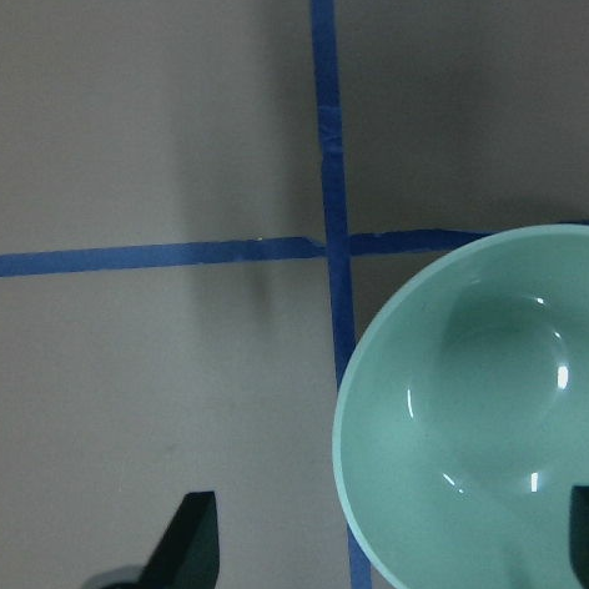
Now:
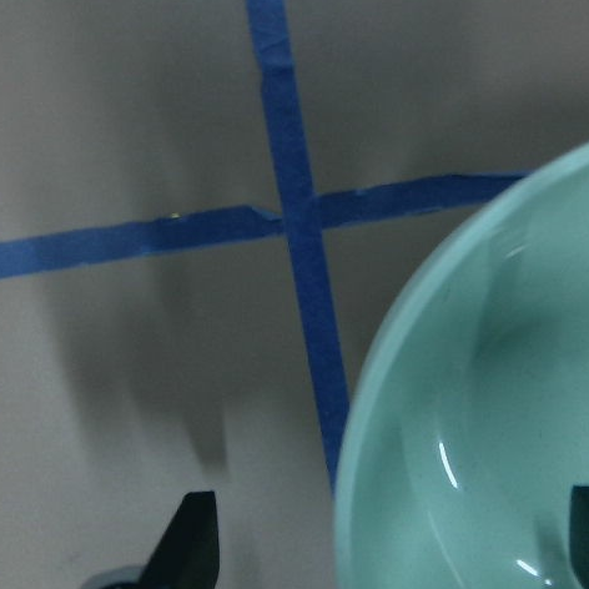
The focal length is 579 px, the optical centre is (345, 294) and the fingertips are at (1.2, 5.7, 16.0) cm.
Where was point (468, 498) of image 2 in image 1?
[427, 440]
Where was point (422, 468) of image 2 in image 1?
[397, 415]
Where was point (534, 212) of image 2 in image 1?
[486, 260]
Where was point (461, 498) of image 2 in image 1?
[421, 439]
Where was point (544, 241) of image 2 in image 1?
[491, 279]
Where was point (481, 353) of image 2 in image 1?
[444, 346]
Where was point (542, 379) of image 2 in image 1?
[484, 370]
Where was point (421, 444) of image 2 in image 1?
[398, 400]
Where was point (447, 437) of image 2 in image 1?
[417, 399]
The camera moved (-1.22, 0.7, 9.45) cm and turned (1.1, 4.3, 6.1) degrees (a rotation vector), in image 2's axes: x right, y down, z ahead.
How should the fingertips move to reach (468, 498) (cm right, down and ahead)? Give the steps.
Match in image 1: (427, 440)
Lens distortion: small
With the camera's turn undone = (427, 440) rotated by (-1.1, -4.3, -6.1) degrees = (399, 443)
Parallax in x = 399 - 468 = -69 px
Pixels from centre = 399 - 345 = 54 px
Depth = (focal length * move right - pixels from centre * move ahead) / parallax = (579 * (-1.22) - 54 * 9.45) / (-69) = (-706.38 - 510.3) / (-69) = -1216.68 / (-69) = 17.6 cm
Right of the camera = (x - centre x) * depth / focal length = (468 - 345) * 17.6 / 579 = 3.7 cm
Down from the camera = (y - centre y) * depth / focal length = (498 - 294) * 17.6 / 579 = 6.2 cm
Offset = (right, down, depth) - fingertips = (3.7, 6.2, 17.6) - (1.2, 5.7, 16.0) = (2.5, 0.5, 1.6) cm
Between the fingers? no
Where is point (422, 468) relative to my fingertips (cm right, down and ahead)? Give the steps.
Match in image 1: (397, 415)
Lens distortion: small
With the camera's turn undone = (397, 415) rotated by (-1.1, -4.3, -6.1) degrees = (367, 422)
Parallax in x = 367 - 422 = -55 px
Pixels from centre = 367 - 345 = 22 px
Depth = (focal length * move right - pixels from centre * move ahead) / parallax = (579 * (-1.22) - 22 * 9.45) / (-55) = (-706.38 - 207.9) / (-55) = -914.28 / (-55) = 16.6 cm
Right of the camera = (x - centre x) * depth / focal length = (422 - 345) * 16.6 / 579 = 2.2 cm
Down from the camera = (y - centre y) * depth / focal length = (468 - 294) * 16.6 / 579 = 5.0 cm
Offset = (right, down, depth) - fingertips = (2.2, 5.0, 16.6) - (1.2, 5.7, 16.0) = (1.0, -0.7, 0.6) cm
Between the fingers? maybe
